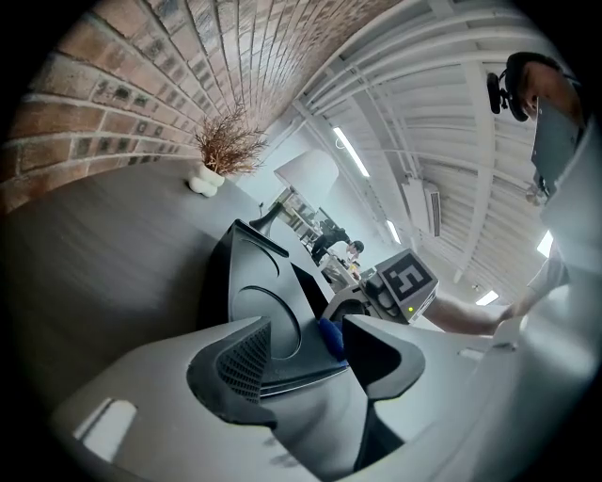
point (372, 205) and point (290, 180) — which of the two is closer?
point (290, 180)

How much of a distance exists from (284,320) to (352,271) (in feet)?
5.47

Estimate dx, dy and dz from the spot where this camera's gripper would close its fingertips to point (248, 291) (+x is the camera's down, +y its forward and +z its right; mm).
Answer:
(1, 39, -70)

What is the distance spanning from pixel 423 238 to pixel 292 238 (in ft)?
14.52

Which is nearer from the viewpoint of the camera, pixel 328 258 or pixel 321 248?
pixel 328 258

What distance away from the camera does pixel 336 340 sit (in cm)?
16.2

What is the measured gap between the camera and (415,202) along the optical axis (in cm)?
242.7

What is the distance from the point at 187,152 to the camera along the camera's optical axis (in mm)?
605

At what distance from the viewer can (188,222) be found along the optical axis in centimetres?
25.0

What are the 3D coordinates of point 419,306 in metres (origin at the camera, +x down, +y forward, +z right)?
(0.078, 0.136, 0.139)

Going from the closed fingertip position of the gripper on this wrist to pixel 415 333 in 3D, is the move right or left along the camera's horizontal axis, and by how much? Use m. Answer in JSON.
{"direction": "right", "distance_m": 0.057}

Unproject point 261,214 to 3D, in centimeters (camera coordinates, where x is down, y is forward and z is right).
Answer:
(-15.8, 76.5, -23.6)

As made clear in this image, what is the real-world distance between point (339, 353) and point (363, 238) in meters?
4.69

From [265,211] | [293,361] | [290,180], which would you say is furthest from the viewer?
[265,211]

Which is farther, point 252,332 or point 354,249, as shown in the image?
point 354,249

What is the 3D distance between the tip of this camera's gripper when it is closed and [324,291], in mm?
473

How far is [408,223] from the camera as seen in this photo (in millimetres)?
3291

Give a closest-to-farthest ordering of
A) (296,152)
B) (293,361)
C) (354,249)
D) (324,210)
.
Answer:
(293,361) → (354,249) → (296,152) → (324,210)

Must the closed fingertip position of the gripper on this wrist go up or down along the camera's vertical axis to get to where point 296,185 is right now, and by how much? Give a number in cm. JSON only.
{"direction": "up", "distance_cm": 22.7}

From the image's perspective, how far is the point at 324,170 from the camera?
0.44m

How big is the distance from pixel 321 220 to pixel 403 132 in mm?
2820

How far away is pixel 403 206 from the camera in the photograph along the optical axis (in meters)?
2.85

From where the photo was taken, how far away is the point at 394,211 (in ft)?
11.44

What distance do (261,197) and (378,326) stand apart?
3777mm

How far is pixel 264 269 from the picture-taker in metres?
0.20

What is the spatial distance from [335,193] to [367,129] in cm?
186.1

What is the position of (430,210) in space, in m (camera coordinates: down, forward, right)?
(-0.625, 2.196, 2.448)
